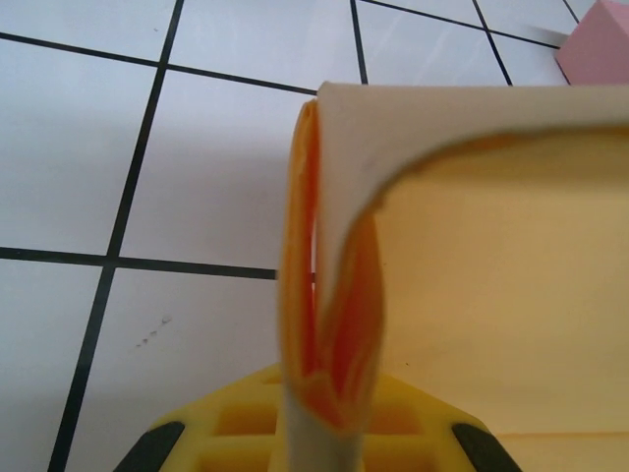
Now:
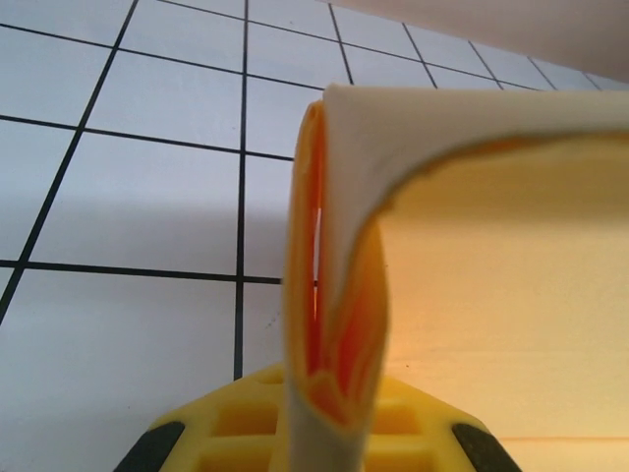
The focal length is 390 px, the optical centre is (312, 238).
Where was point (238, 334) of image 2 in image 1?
[85, 358]
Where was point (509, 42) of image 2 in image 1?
out of view
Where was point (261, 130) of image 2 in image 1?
[200, 35]
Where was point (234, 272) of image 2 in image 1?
[103, 251]
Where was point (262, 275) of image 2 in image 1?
[151, 257]
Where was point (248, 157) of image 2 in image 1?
[169, 73]
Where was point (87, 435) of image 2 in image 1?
out of view
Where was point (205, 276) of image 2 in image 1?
[52, 257]
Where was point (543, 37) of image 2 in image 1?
out of view
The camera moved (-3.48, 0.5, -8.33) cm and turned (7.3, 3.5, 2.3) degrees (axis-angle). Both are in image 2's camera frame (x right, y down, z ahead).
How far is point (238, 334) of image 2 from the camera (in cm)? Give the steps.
In image 1: (85, 358)
Lens distortion: small
Without the rotation = (85, 358) rotated by (-7.3, -3.5, -2.3) degrees = (45, 432)
Disparity in x = 45 − 238 = -193 px
Pixels from centre = 45 − 312 = -267 px
Depth = (focal length × move right − pixels from centre × move ahead) ÷ disparity = (390 × (-3.48) − (-267) × (-8.33)) ÷ (-193) = (-1357.2 − 2224.11) ÷ (-193) = -3581.31 ÷ (-193) = 18.6 cm
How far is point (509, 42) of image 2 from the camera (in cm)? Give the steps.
In image 1: out of view, so can't triangulate
Depth ≈ 55.8 cm
